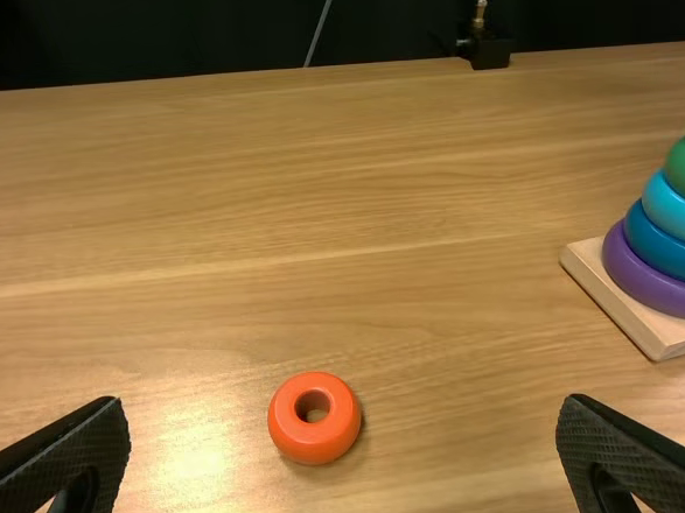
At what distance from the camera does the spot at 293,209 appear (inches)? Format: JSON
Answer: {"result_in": 14}
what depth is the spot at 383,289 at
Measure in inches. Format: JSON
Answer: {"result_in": 11}
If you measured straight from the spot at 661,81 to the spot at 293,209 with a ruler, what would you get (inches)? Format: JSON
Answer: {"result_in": 18}
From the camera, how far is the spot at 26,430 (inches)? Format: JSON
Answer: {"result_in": 9}
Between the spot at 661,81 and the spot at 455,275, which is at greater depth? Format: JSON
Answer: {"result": "spot at 661,81"}
